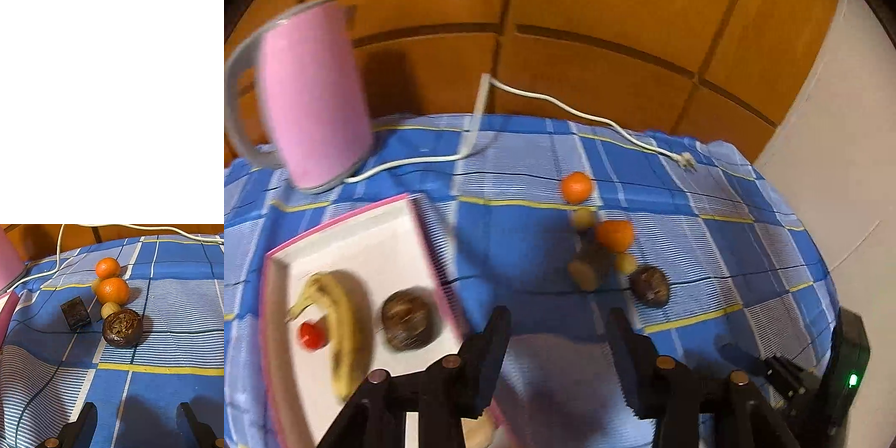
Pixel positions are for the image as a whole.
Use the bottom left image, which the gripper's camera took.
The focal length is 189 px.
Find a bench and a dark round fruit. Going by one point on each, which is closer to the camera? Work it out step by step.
Bench: at (202, 393), depth ≈ 14.2 cm
Dark round fruit: at (122, 327), depth ≈ 17.7 cm
Comparison: 14.2 < 17.7
Closer to the camera: bench
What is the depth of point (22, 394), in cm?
13.9
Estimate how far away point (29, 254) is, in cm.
48.0
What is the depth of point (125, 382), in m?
0.16
